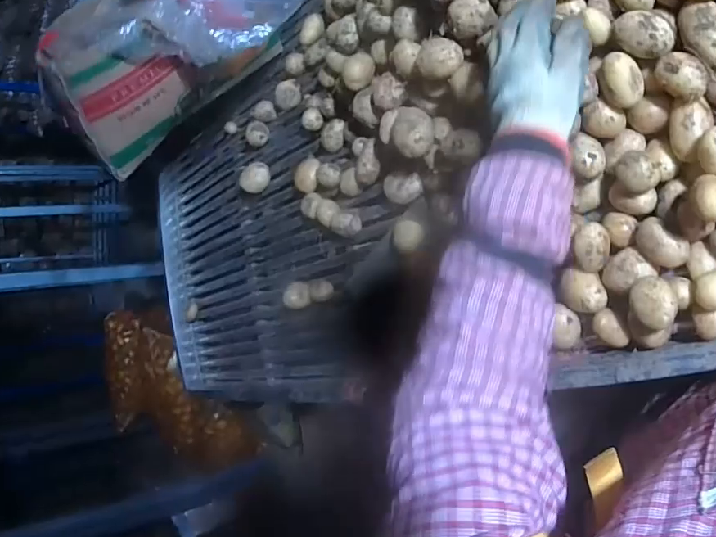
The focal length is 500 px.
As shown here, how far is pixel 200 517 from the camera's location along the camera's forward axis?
2.11 metres

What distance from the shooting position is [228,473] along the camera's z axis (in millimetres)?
2182

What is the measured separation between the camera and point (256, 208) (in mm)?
1043

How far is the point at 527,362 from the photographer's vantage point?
34.9 cm

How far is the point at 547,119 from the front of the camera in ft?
1.22

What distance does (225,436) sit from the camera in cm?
207.2

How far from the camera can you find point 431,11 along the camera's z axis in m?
0.59

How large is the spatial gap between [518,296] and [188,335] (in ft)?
3.61

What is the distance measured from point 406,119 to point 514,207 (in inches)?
11.90

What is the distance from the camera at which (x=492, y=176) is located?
0.38m

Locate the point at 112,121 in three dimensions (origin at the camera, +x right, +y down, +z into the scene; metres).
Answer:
(-0.426, -0.231, 0.745)

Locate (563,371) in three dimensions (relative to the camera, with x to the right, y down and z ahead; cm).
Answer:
(23.9, 12.5, 55.2)

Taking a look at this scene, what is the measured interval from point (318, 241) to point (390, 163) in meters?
0.23

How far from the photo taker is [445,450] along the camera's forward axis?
284 millimetres

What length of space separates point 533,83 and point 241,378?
3.149 ft

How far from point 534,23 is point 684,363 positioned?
1.263 feet

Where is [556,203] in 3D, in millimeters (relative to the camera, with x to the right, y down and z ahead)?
(152, -51, 365)

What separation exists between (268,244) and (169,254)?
0.42 m
